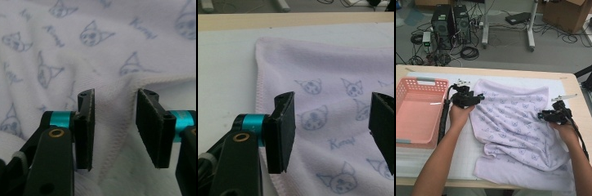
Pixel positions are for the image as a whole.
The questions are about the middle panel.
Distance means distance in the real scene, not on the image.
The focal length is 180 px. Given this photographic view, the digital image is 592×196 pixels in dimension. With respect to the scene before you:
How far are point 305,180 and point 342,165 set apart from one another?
28 mm

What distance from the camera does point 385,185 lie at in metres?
0.107

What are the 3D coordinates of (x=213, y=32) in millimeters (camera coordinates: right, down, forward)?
(-99, -79, 226)

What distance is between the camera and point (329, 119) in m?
0.157

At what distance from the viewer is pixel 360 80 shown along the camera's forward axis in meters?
0.203

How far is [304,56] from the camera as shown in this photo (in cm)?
20.3

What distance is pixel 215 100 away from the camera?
16.7 cm

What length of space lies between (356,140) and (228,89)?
0.129 metres

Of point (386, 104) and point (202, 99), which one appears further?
point (202, 99)

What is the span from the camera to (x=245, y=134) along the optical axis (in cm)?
7.1

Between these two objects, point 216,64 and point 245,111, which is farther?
point 216,64

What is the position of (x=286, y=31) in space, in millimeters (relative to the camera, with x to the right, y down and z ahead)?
(-12, -94, 252)

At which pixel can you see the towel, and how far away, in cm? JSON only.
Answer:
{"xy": [355, 73], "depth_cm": 20.8}

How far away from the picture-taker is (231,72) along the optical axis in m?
0.191

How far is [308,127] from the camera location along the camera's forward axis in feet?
0.496

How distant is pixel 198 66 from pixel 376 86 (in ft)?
0.635

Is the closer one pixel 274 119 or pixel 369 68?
pixel 274 119

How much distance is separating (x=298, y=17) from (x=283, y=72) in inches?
6.41
